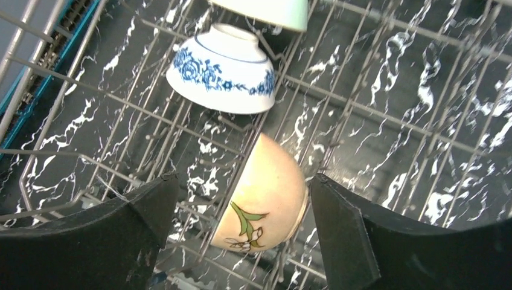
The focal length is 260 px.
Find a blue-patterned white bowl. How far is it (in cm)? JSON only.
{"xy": [221, 75], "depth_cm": 23.0}
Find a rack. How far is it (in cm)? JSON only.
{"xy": [477, 54], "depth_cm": 32.9}
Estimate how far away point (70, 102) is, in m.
0.388
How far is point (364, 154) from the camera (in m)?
0.338
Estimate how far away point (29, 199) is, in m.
0.385
